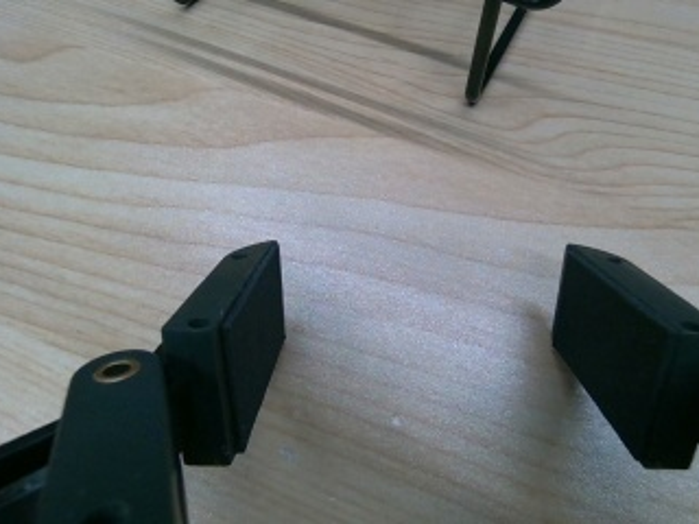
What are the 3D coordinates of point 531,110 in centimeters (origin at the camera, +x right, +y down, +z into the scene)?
(5.5, -4.5, 13.8)

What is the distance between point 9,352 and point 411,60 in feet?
0.442

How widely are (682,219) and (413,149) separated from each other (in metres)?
0.073

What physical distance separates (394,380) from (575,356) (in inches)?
1.48

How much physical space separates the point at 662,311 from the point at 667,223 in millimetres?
65

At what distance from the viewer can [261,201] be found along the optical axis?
0.127m

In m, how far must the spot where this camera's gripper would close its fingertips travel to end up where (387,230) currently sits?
0.018

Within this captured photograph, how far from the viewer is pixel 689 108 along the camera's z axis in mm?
136

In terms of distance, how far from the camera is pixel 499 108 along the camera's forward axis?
0.139 m

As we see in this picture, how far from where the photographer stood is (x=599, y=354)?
0.252 ft

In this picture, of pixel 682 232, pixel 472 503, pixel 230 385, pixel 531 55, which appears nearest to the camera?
pixel 230 385

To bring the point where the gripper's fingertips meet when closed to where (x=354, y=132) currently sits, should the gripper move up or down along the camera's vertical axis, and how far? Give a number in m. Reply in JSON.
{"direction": "up", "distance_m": 0.044}

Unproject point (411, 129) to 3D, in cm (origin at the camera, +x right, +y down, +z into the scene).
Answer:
(1.8, -3.8, 13.7)

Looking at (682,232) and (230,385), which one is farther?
(682,232)

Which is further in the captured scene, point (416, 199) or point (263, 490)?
point (416, 199)

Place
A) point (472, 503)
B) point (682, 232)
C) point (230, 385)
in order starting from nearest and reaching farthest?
point (230, 385) < point (472, 503) < point (682, 232)

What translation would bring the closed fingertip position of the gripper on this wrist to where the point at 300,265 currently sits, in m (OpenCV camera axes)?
(-0.028, -0.006, 0.006)

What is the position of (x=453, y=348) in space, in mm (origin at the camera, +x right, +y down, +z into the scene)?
(23, 19, 105)

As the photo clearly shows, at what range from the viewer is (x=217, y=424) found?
69 mm

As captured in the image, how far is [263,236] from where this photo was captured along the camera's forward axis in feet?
0.400

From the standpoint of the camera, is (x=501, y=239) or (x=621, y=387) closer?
(x=621, y=387)

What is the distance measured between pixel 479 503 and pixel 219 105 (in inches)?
4.97

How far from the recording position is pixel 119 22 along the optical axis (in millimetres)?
167

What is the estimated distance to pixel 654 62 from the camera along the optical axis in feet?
0.478

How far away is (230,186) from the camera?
13.0 cm

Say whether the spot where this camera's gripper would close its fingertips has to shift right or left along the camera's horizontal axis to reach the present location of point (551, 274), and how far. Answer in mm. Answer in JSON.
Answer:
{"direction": "right", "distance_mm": 33}

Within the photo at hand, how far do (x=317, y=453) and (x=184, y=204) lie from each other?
7.3cm
